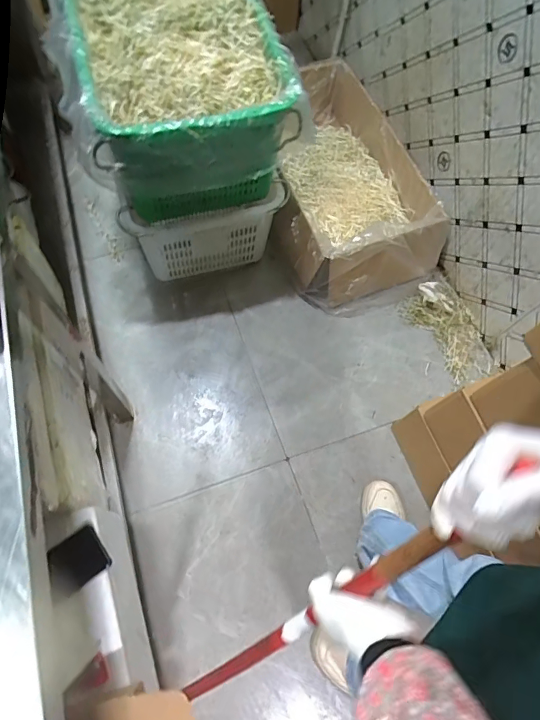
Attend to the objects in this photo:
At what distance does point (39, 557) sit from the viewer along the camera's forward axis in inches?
14.50

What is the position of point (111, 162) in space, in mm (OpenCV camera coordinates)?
(-318, -398, 872)

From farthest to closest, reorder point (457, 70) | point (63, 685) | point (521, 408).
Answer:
point (457, 70)
point (521, 408)
point (63, 685)

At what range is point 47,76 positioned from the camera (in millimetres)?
1376

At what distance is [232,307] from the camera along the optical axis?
138.7 centimetres

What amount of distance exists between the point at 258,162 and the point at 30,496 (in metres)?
0.853

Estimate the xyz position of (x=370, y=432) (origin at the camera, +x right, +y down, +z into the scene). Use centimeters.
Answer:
(28.2, 20.4, 124.7)

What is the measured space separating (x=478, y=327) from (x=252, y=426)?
2.612 ft

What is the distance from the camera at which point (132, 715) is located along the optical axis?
0.574 m

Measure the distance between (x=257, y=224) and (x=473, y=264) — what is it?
2.244 ft

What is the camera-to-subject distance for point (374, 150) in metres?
1.521

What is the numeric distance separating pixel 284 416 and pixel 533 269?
2.508ft

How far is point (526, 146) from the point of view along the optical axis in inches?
42.32

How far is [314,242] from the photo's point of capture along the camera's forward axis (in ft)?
4.024

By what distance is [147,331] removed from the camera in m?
1.307

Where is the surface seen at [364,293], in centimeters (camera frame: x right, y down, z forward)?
(28.9, -20.5, 135.2)

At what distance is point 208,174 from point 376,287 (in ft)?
2.118

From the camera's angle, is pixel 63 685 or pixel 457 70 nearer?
pixel 63 685

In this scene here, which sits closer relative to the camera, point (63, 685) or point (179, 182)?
point (63, 685)

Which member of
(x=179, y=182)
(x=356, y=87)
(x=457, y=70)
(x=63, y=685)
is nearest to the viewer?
(x=63, y=685)

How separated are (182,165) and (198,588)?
3.193ft

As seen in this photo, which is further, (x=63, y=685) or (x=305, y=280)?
(x=305, y=280)

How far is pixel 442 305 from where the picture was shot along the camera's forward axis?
4.684 feet
